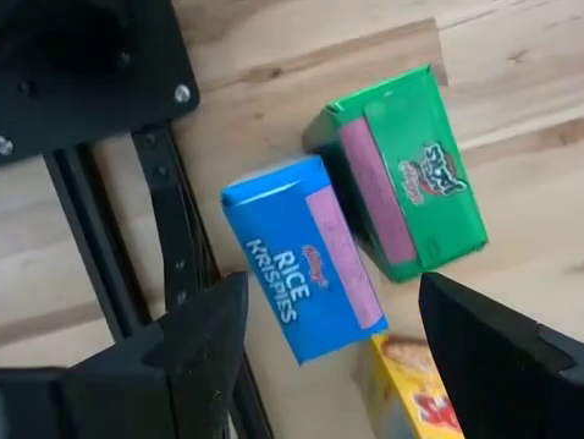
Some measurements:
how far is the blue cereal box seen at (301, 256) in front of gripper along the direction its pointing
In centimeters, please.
2.4 centimeters
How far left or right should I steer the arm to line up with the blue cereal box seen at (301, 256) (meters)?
left 0.011 meters
